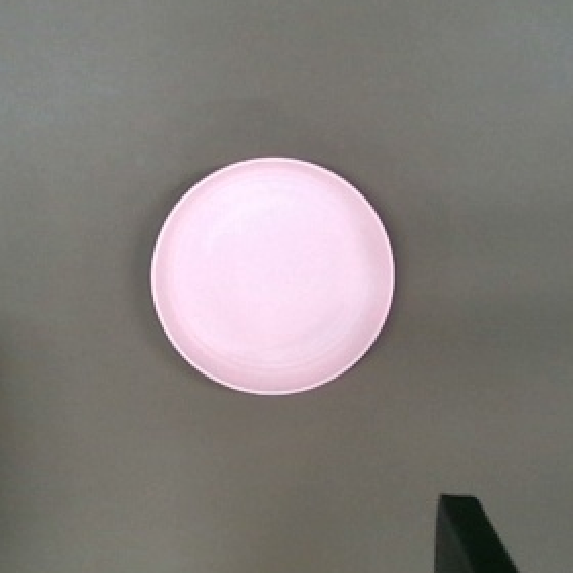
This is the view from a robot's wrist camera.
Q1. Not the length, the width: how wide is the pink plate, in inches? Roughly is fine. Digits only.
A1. 8

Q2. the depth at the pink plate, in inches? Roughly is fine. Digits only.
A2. 27

